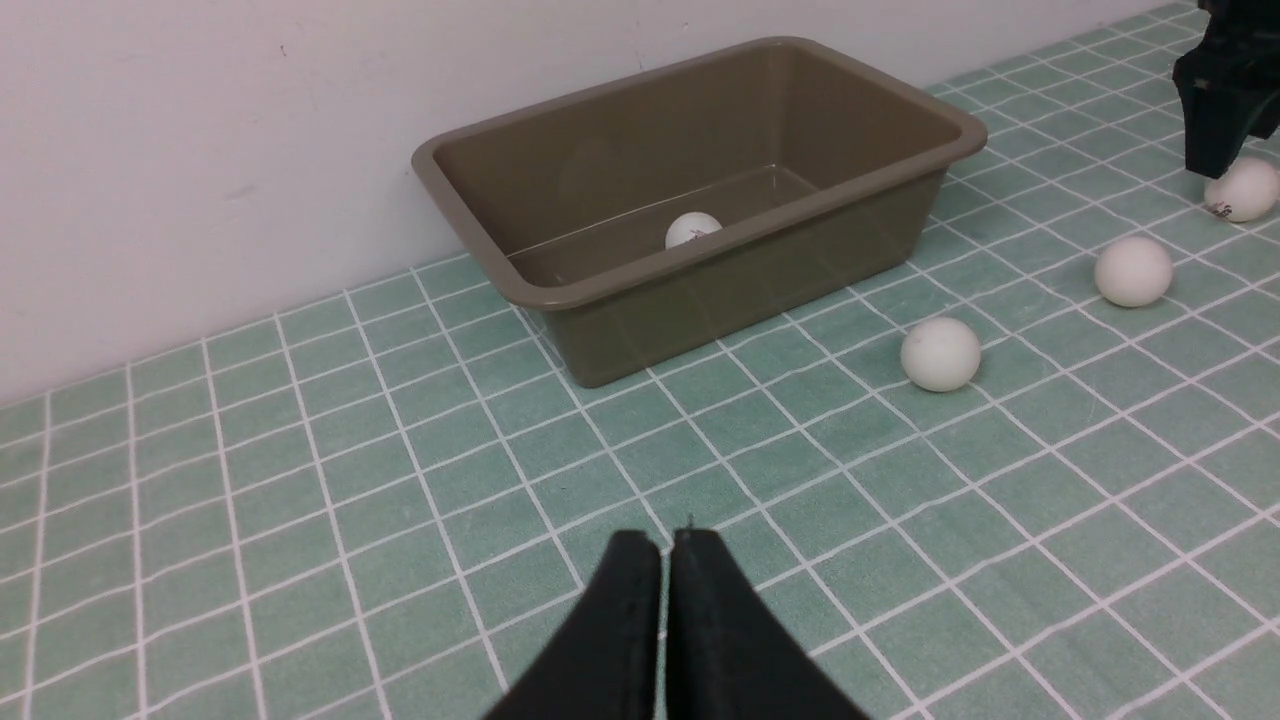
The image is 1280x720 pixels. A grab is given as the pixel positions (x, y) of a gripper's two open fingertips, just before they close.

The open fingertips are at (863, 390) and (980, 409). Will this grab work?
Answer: No

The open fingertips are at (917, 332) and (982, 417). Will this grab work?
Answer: Yes

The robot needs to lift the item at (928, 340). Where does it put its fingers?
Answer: [[880, 367], [995, 380]]

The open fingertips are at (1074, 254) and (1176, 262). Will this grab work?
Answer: No

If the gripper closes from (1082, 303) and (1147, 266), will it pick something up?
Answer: Yes

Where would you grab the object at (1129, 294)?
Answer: [[1073, 270], [1185, 312]]

